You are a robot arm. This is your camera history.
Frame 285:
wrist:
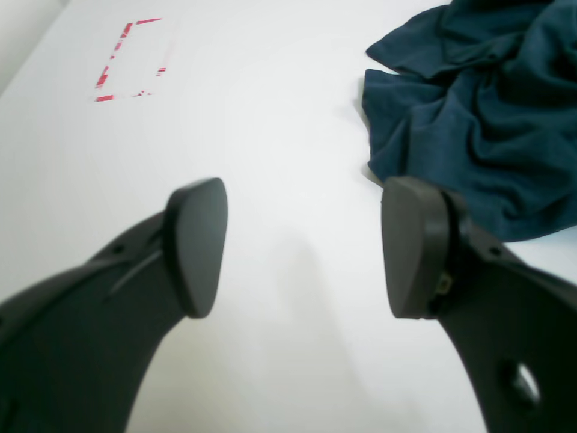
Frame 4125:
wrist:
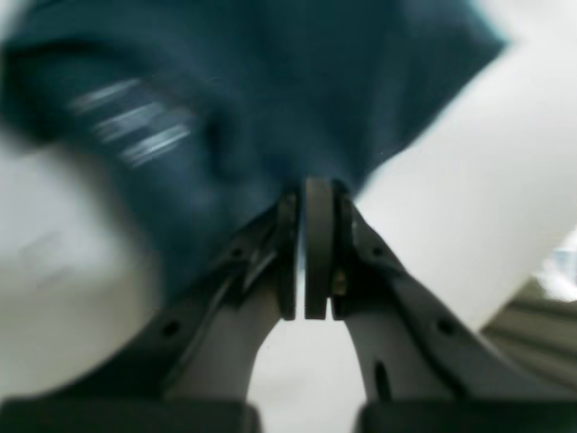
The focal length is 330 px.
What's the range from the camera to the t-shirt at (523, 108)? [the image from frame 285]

0.185 meters

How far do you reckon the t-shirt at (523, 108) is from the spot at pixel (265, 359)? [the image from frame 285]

0.210 meters

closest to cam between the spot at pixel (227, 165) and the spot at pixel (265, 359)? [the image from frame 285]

The spot at pixel (265, 359)

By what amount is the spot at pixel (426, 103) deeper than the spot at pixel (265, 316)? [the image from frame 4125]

0.107 meters

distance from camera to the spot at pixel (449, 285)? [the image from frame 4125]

0.200 meters

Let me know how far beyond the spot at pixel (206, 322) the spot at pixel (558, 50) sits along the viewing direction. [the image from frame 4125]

0.154 meters

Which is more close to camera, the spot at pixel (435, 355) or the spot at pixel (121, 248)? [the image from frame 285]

The spot at pixel (121, 248)

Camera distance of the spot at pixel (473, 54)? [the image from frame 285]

0.216 meters

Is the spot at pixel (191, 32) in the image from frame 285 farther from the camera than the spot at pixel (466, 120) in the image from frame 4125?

Yes

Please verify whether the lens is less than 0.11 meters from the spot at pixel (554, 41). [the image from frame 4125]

No

